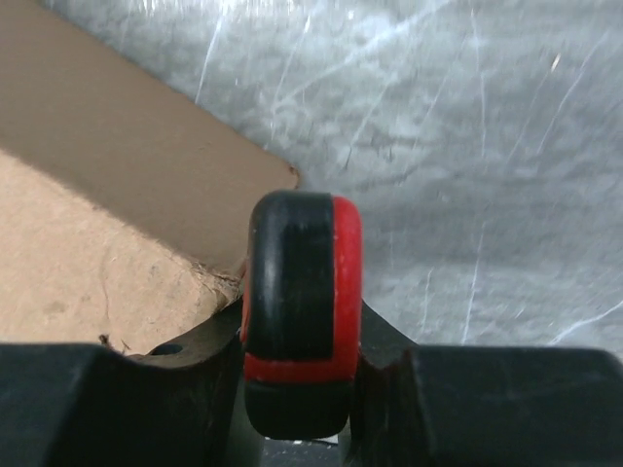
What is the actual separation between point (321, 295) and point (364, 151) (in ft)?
0.353

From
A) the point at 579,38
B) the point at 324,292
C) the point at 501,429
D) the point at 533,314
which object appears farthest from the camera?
the point at 533,314

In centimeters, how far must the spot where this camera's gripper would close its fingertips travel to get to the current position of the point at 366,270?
6.0

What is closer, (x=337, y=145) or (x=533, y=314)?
(x=337, y=145)

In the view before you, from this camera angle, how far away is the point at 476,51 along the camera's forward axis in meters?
0.154

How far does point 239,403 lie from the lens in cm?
8.0

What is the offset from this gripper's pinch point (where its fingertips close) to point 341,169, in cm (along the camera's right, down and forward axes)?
(1.6, -4.7, 3.2)

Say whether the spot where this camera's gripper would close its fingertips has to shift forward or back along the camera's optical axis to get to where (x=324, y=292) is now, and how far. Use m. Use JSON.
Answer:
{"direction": "back", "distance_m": 0.066}

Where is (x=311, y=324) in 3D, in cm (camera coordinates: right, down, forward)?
(-0.2, 2.0, 8.4)

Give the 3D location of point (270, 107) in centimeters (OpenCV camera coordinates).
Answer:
(-2.2, -5.6, 17.4)

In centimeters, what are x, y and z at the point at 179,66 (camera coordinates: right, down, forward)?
(-6.3, -7.5, 17.3)

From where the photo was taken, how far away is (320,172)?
0.183 m

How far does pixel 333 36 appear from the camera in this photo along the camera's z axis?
15.9 centimetres

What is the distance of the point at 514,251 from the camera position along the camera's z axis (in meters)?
0.185

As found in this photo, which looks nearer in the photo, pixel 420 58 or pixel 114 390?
pixel 114 390

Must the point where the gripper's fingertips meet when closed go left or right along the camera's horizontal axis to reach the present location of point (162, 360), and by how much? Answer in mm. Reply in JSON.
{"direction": "left", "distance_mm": 22}

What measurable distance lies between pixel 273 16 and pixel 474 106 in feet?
0.306

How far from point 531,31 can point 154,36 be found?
6.22 inches

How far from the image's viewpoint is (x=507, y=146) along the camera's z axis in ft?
0.546

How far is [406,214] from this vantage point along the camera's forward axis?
0.608 feet

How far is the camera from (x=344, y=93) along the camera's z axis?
167 millimetres

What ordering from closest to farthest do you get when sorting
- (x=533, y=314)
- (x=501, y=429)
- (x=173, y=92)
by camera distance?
(x=501, y=429), (x=173, y=92), (x=533, y=314)

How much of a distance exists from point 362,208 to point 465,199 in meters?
0.048

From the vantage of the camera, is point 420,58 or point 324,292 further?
point 420,58

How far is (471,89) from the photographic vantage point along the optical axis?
15.9 centimetres

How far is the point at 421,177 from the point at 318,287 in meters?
0.111

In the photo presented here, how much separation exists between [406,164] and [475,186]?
0.109 feet
